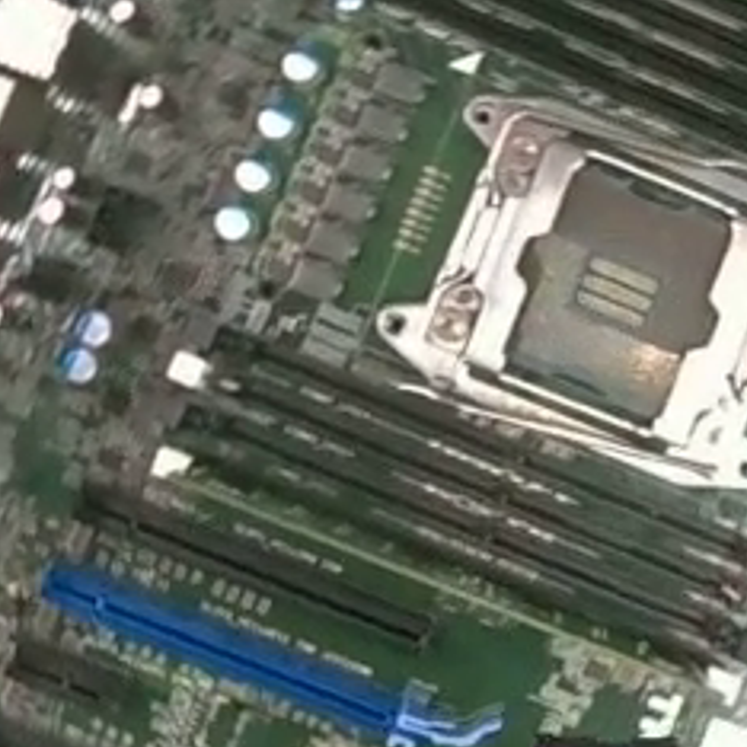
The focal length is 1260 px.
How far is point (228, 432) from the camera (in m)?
0.302
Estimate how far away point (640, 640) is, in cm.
31.0
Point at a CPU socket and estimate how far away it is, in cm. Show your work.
Pixel: (627, 272)
Edge pixels: (557, 437), (674, 147)
Size in pixels = sqrt((674 - 557)^2 + (437 - 147)^2) = 313 px
Real size: about 7.7 cm
Distance from the camera = focal length * real size / size in pixels = 1260 * 7.7 / 313 = 31.0 cm
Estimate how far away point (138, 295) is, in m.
0.307
